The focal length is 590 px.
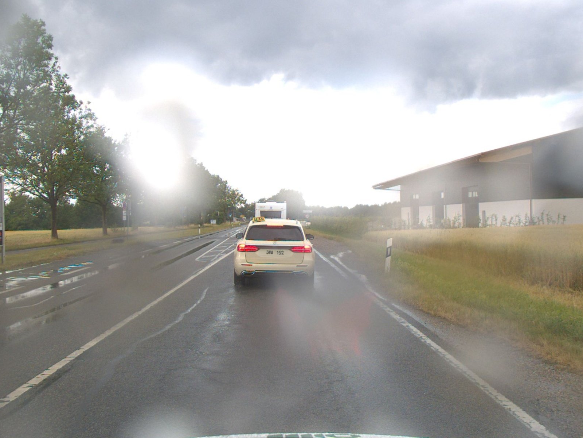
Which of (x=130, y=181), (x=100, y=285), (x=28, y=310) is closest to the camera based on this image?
(x=28, y=310)

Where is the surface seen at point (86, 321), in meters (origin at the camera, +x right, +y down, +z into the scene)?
(-3.09, 1.46, 8.82)

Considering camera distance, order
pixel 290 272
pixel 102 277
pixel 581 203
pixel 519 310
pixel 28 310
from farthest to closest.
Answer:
pixel 581 203, pixel 102 277, pixel 290 272, pixel 28 310, pixel 519 310

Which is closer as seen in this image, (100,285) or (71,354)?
(71,354)

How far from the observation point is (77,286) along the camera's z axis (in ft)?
46.1

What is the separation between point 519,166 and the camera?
5784 centimetres

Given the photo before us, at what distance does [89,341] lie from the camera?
723cm

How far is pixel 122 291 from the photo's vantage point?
41.6 feet

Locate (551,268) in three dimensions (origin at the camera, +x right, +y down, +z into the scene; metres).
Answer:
(6.77, 1.22, 15.45)

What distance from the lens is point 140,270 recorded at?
58.4ft

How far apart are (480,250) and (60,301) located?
1457 centimetres

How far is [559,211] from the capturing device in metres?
54.6

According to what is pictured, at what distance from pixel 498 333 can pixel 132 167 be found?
5916cm

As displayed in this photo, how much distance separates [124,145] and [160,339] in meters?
57.9

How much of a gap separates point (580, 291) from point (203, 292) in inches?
337

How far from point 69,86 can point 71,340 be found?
104ft

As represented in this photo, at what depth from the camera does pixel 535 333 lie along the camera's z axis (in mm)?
7564

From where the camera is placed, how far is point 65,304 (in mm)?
10969

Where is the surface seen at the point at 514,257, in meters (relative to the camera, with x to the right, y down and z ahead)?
(6.65, 1.10, 17.67)

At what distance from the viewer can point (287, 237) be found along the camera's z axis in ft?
41.2

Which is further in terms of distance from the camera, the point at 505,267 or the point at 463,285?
the point at 505,267

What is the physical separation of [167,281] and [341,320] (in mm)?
6672

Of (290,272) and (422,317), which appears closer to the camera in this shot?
(422,317)
